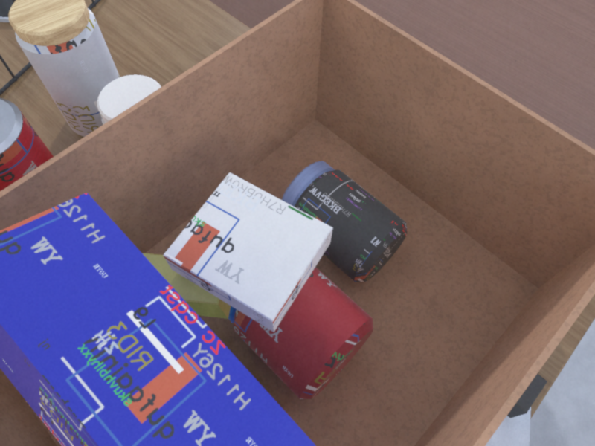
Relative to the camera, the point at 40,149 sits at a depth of 43.9 cm.
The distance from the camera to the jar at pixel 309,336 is 34.3 cm.
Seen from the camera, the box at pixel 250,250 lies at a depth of 31.6 cm.
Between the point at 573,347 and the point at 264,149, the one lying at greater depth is the point at 264,149.
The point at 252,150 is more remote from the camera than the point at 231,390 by 26.4 cm.
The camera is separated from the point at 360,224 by 40.3 cm.
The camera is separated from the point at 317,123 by 54.4 cm.
